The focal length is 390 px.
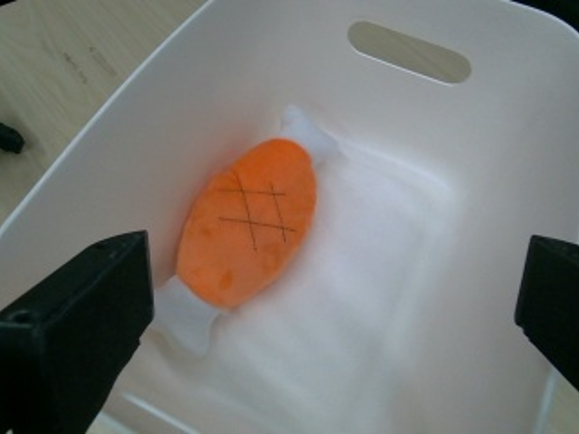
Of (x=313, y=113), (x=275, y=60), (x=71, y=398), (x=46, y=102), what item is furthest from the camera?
(x=46, y=102)

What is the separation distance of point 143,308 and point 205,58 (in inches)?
6.71

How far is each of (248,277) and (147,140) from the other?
10.1 cm

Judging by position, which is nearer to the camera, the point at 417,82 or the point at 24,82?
the point at 417,82

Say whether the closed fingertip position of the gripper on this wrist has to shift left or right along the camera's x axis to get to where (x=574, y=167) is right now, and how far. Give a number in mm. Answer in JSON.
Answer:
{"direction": "right", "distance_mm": 114}

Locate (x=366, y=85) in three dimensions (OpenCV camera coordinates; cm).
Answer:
(5.7, -9.8, 29.2)

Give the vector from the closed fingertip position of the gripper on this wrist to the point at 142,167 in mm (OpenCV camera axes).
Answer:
(-86, -32, 90)

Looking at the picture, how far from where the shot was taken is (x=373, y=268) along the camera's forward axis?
287 millimetres

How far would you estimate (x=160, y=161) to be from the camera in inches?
8.45

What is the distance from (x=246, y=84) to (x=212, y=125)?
0.125 ft

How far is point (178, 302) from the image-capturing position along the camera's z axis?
0.235 metres

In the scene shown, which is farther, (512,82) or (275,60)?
(275,60)

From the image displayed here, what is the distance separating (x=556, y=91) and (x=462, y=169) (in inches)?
3.89

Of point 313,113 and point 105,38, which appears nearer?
point 313,113

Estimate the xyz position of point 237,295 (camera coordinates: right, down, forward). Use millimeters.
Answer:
(-32, 49, 245)

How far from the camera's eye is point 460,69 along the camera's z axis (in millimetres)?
388

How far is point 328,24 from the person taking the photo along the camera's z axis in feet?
0.862

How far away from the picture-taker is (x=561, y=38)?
0.198 metres

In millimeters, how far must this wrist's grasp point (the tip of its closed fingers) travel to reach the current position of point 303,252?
181

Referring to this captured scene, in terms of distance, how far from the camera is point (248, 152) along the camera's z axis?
10.85 inches

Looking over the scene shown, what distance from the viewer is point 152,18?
41.7 cm

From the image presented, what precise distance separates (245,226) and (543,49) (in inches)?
7.71

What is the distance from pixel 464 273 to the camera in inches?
10.28

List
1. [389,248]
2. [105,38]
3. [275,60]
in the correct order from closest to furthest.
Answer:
1. [275,60]
2. [389,248]
3. [105,38]

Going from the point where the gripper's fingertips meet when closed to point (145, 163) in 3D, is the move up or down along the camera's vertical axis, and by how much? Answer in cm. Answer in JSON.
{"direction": "up", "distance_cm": 3.4}

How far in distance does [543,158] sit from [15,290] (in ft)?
0.830

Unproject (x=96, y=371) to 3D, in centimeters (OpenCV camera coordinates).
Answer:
(-3.3, 2.7, 6.7)
